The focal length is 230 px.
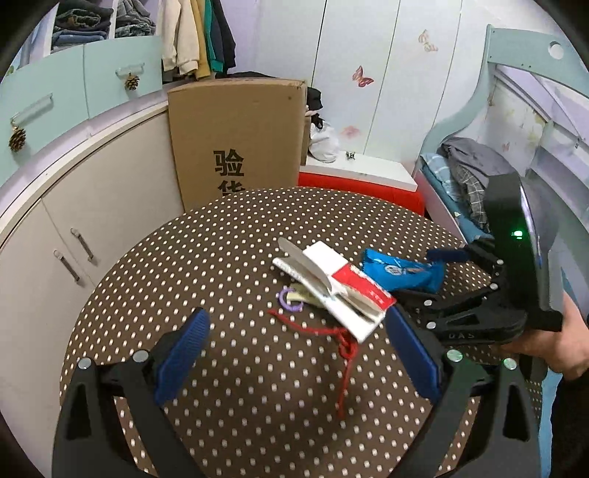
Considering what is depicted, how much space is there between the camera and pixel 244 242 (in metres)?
0.250

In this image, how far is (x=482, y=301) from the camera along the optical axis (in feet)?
0.413

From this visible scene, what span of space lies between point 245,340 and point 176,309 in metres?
0.072

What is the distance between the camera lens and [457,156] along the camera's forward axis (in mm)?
988

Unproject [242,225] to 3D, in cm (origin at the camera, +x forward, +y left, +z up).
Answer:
(26.6, 6.4, 2.4)

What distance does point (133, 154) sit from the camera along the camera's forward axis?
49.7 cm

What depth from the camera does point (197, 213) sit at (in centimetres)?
27.4

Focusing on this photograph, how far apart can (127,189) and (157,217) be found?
0.650 feet

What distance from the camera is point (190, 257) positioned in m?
0.224

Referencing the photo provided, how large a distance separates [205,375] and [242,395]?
0.033 meters

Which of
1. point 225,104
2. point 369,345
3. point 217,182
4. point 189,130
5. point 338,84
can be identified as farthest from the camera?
point 338,84

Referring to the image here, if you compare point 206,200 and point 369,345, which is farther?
point 206,200

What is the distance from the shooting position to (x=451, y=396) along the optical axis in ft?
0.144

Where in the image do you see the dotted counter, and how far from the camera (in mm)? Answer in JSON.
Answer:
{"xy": [257, 404], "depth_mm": 134}

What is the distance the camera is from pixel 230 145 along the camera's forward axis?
661 millimetres

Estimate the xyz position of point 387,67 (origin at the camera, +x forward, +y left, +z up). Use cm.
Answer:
(91.6, -52.5, 102.3)

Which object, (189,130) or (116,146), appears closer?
(116,146)

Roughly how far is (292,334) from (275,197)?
198 millimetres
